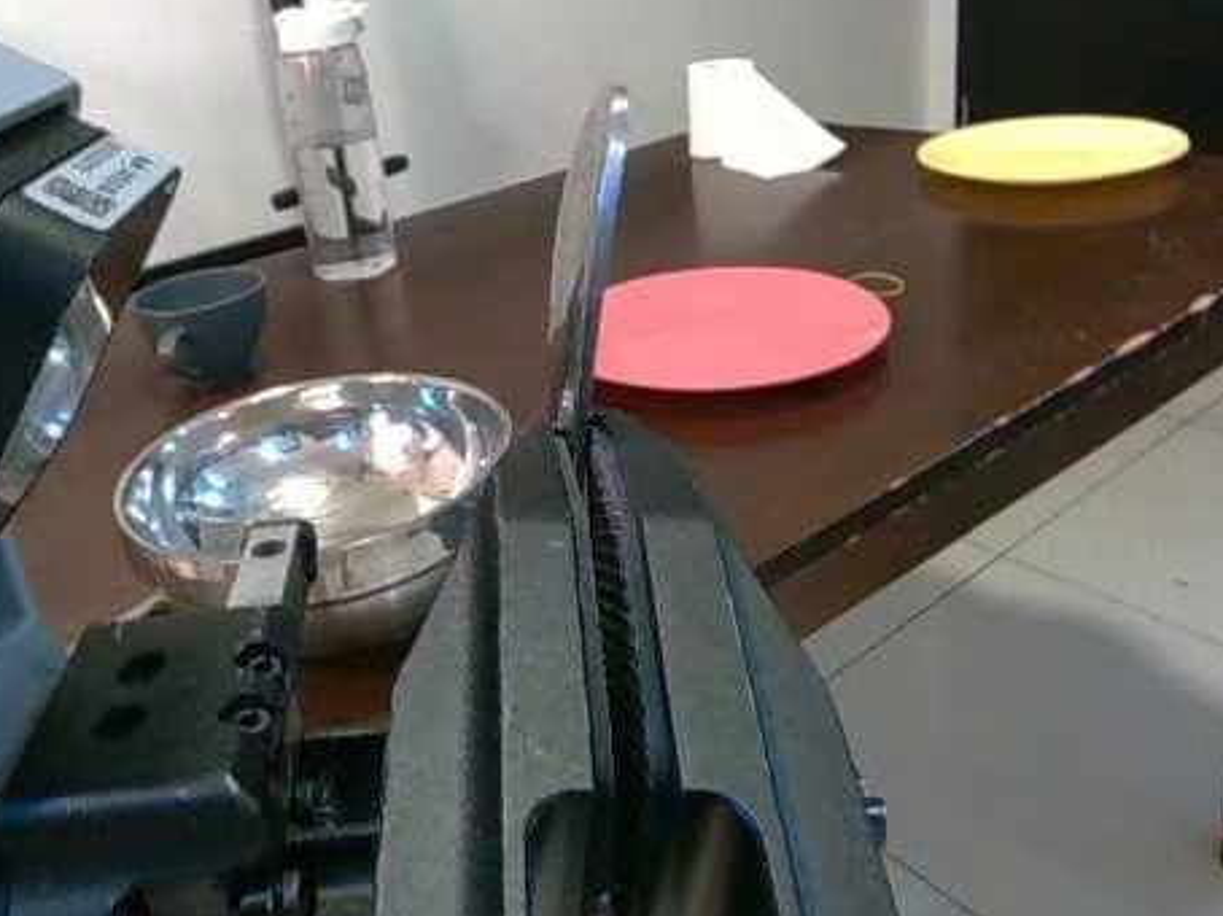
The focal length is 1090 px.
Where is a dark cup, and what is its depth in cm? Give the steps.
Position in the image: (200, 324)
Edge pixels: (141, 325), (265, 325)
Apparent size = 265 - 141 = 124 px
True size ≈ 7.9 cm
Depth = focal length · true size / apparent size = 1090 · 7.9 / 124 = 69.4 cm
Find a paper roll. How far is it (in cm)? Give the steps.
Position in the image: (747, 114)
Edge pixels: (688, 119), (814, 119)
Apparent size = 814 - 688 = 126 px
True size ≈ 11.7 cm
Depth = focal length · true size / apparent size = 1090 · 11.7 / 126 = 101.2 cm
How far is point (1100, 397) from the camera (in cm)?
57.1
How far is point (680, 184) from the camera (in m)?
0.989
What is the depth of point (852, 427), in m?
0.556
